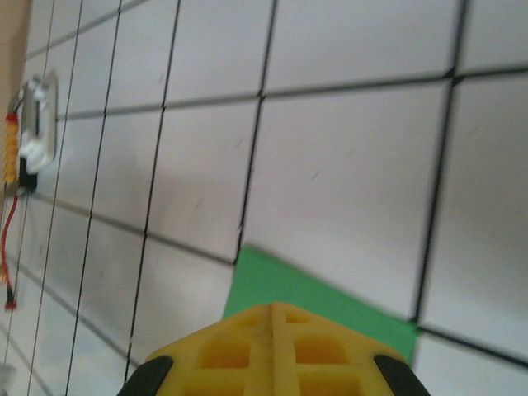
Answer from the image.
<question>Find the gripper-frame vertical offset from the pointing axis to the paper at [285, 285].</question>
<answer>Go 0.042 m down.</answer>
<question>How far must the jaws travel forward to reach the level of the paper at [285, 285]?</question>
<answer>It's 0.064 m.</answer>
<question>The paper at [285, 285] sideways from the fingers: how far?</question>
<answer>Roughly 0.009 m right.</answer>
